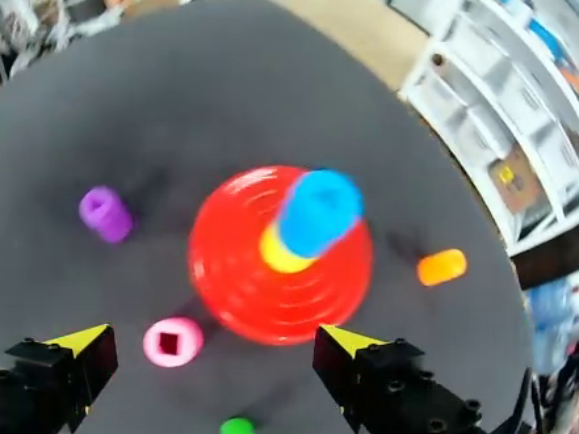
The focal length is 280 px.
For this image, is the spot at x=205, y=287 less than 0.09 m away from the camera? (Y/N) Answer: N
Which object, the spot at x=293, y=36 or the spot at x=313, y=98, has more distance to the camera? Answer: spot at x=293, y=36
In this picture, how far from the camera is the spot at x=415, y=239? Use m. Number only. Answer: 0.316
Seen from the camera, which is farther off, the spot at x=70, y=312 or the spot at x=25, y=60? Answer: spot at x=25, y=60
What's the distance to the spot at x=180, y=171 from the camera position? Use m. Number only. Answer: 0.273
In three-dimensional space, how far apart are the spot at x=25, y=60 and the spot at x=293, y=36? Use m. Number only. Answer: 2.124
